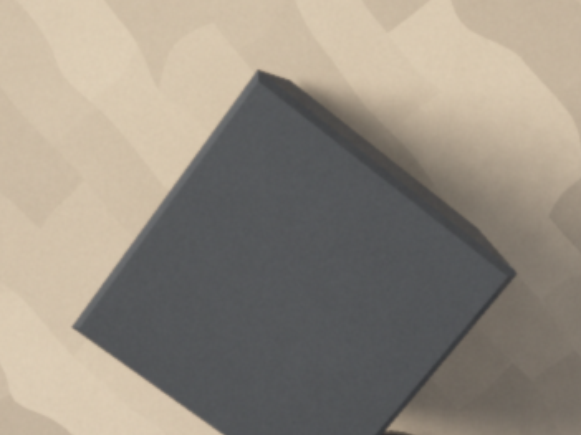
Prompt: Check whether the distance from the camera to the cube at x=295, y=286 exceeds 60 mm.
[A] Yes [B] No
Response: A

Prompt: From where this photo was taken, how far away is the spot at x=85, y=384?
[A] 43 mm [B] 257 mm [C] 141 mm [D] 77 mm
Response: C

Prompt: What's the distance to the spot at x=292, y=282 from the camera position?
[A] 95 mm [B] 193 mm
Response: A

